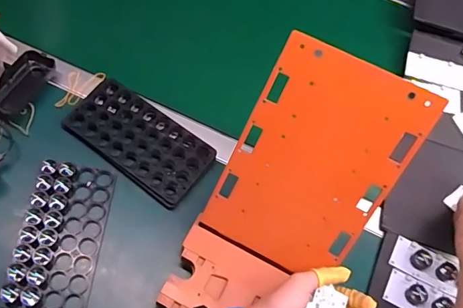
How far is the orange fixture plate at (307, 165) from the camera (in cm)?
47.4
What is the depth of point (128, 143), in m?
0.595
